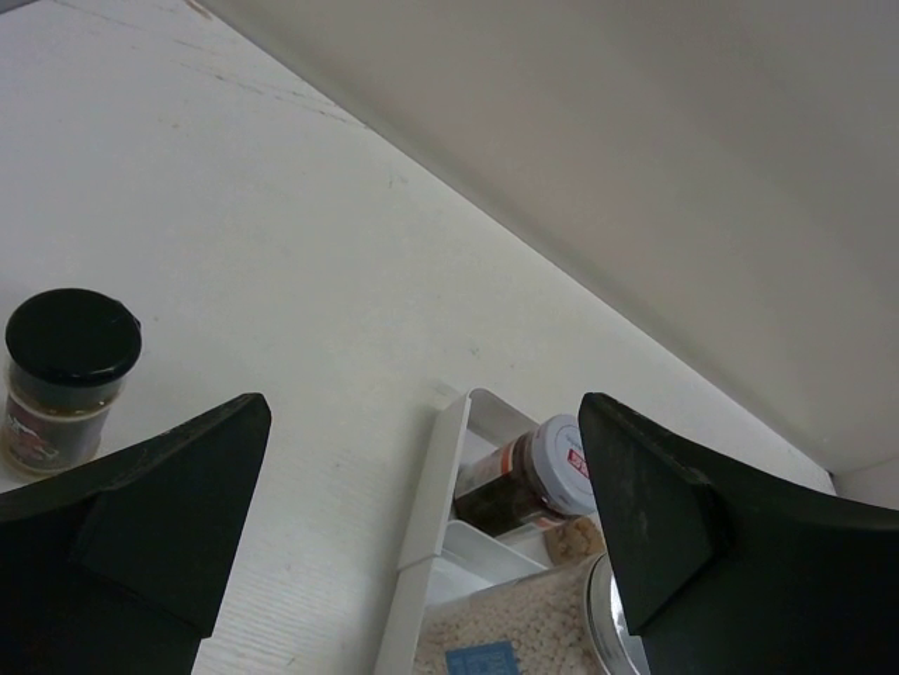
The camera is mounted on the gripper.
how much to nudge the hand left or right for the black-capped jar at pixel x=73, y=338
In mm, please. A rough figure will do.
It comes to 124 millimetres left.

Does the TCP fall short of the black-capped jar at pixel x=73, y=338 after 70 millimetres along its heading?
no

